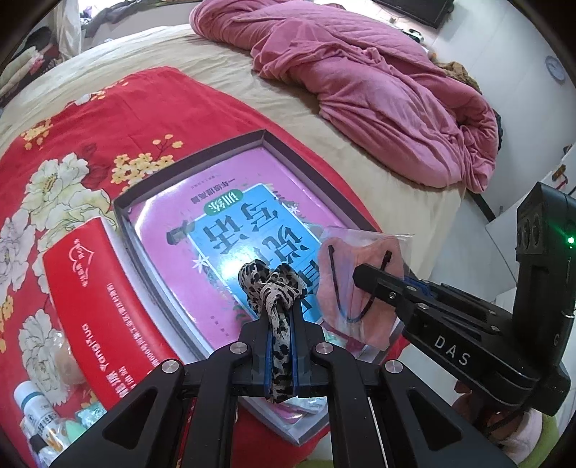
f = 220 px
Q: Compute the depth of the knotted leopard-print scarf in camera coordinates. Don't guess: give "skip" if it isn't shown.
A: ~0.120 m
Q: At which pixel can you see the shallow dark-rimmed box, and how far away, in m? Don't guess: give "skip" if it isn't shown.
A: <202, 164>, 0.254 m
